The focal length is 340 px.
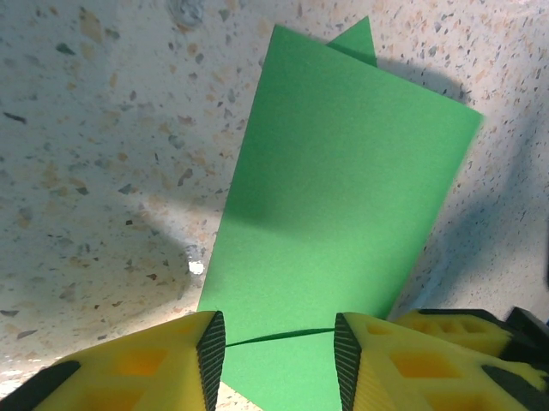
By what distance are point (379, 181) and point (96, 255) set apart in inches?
3.64

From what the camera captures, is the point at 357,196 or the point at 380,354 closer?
the point at 380,354

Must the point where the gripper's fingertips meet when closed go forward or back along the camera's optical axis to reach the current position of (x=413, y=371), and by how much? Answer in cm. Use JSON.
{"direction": "back", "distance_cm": 2.2}

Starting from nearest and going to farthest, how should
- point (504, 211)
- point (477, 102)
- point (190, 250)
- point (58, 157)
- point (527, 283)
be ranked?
1. point (58, 157)
2. point (190, 250)
3. point (477, 102)
4. point (504, 211)
5. point (527, 283)

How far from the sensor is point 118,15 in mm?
61

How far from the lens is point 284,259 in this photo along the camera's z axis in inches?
4.44

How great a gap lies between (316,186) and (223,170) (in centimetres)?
3.3

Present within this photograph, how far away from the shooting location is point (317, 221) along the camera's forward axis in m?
0.113

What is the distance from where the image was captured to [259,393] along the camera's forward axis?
14.2 centimetres

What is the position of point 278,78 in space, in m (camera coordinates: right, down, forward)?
(0.001, -0.032, 0.084)

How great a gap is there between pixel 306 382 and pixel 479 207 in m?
0.132

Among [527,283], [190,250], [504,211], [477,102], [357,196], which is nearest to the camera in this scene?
[190,250]

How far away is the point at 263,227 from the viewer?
103 mm

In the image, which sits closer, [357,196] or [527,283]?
[357,196]

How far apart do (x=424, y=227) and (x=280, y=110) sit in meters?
0.101

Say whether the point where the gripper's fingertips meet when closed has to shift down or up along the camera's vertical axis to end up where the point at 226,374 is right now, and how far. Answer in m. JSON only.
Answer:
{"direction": "down", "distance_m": 0.030}

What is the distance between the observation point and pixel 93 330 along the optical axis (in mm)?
87

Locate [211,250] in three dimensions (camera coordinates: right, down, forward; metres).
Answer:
(-0.018, 0.013, 0.097)

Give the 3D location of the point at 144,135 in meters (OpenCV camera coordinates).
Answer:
(-0.028, -0.015, 0.073)

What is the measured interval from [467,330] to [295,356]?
85mm

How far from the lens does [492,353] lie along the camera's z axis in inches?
5.91

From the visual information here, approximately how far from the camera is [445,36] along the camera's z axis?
0.110 m

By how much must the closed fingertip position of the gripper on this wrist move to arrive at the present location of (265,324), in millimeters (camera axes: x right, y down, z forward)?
(-5, 10, 30)

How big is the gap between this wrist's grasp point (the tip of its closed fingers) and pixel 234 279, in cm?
2.2

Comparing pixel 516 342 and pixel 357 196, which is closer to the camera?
pixel 357 196

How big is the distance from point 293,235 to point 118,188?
56 millimetres

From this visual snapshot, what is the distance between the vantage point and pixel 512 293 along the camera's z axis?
1.027 feet
